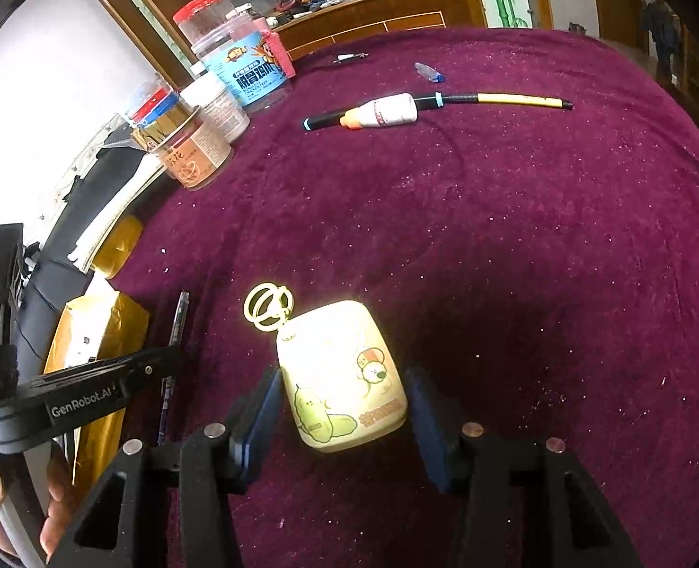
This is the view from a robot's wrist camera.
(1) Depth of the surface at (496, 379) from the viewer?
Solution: Its depth is about 111mm.
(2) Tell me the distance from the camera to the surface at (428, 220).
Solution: The camera is 167mm from the surface at (428, 220).
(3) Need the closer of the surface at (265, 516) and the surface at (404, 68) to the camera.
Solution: The surface at (265, 516) is in front.
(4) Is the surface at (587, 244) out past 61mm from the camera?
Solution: Yes.
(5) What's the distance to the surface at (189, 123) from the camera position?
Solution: Around 260mm.
